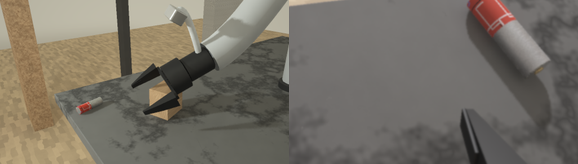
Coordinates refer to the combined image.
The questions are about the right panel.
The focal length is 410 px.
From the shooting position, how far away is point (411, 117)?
26.2 centimetres

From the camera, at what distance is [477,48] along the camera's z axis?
0.304 meters

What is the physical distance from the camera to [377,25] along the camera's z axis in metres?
0.289

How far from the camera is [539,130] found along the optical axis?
28.6 centimetres
